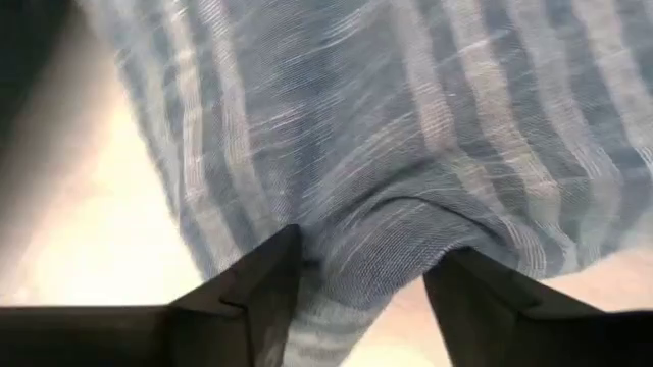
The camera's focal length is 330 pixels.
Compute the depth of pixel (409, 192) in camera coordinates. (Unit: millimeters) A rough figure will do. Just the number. 90
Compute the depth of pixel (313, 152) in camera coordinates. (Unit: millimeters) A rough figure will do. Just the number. 111
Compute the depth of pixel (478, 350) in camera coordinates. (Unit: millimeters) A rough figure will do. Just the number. 71
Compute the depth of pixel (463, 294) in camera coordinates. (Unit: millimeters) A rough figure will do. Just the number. 77
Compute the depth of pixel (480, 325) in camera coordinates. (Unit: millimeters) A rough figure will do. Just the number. 70
